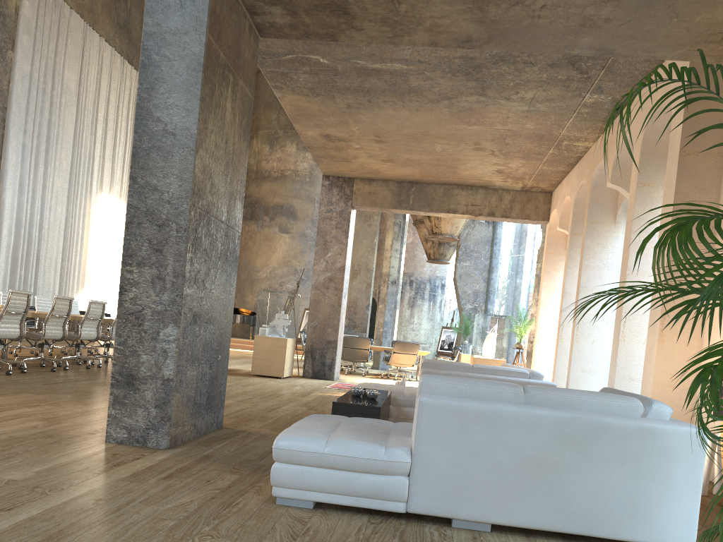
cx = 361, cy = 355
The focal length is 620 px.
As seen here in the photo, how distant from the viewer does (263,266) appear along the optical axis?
84.0 ft

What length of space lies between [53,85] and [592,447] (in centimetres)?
1733

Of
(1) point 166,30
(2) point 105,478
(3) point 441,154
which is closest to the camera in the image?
(2) point 105,478

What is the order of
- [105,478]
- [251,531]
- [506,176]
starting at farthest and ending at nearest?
[506,176] → [105,478] → [251,531]

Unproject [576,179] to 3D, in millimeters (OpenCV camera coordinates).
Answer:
(3267, -2664, 9428)

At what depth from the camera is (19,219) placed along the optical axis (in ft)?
49.4

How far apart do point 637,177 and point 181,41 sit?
476 centimetres

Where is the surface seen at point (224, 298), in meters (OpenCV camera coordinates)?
(-1.09, -0.45, 4.93)

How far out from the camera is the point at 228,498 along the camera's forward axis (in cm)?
311

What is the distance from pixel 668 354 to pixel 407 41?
11.4 feet

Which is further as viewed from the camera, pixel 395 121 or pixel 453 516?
pixel 395 121

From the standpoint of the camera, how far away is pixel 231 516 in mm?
2832

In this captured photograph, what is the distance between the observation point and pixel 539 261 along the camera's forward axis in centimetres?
1568

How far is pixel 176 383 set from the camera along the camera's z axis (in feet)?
13.6

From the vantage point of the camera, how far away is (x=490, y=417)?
2969 mm

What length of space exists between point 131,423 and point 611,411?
117 inches

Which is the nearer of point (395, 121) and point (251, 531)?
point (251, 531)

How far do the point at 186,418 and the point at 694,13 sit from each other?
14.5ft

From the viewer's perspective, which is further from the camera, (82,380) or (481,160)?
(481,160)

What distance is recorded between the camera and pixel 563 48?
15.8 feet

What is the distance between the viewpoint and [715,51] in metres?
4.63

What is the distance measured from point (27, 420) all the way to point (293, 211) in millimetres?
21710

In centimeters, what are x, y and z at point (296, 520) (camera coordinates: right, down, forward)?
(-30, 77, 287)
